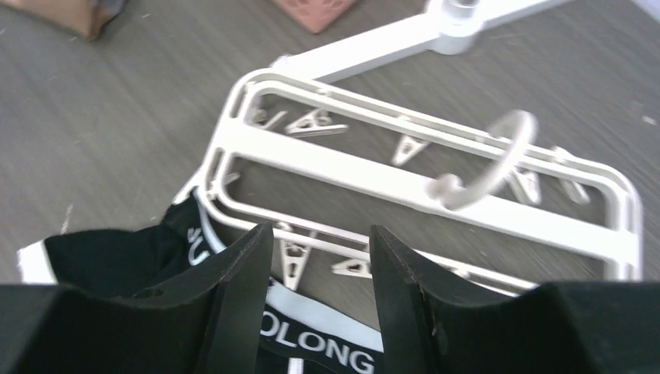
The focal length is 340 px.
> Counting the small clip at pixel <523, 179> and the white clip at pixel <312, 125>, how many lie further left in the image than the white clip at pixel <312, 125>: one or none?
none
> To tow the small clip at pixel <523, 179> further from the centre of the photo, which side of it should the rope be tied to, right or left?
right
